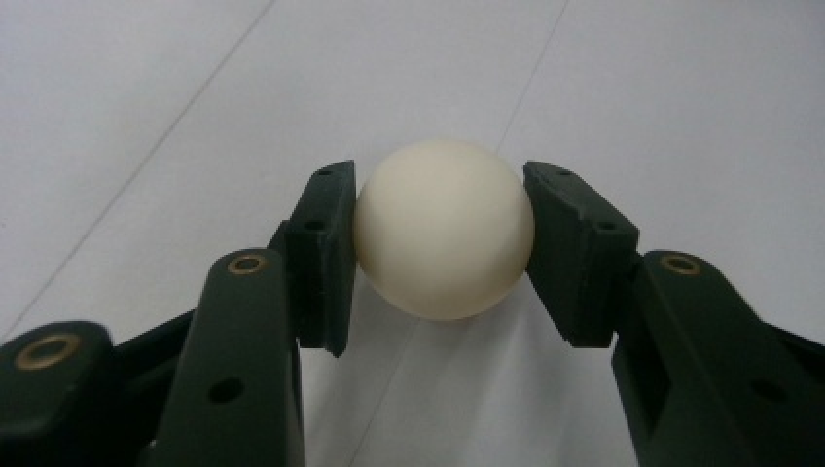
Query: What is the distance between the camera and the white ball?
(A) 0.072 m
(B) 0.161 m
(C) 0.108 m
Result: (A)
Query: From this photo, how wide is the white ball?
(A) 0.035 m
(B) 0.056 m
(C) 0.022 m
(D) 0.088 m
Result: (A)
